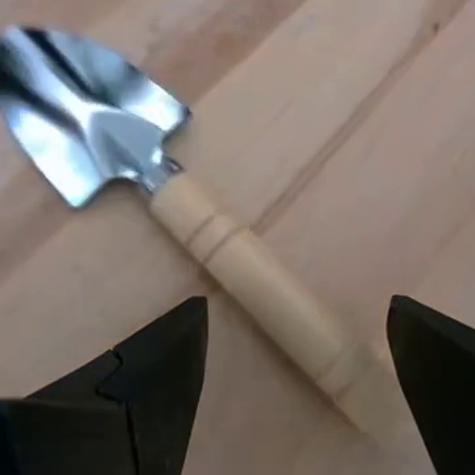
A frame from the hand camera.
In the camera image, which way does the gripper travel when it goes straight from the wooden handle over to the trowel: left or right?
Answer: left
If a person has spotted the trowel, is looking leftward in the picture the right advice for finding the wooden handle?
Answer: no
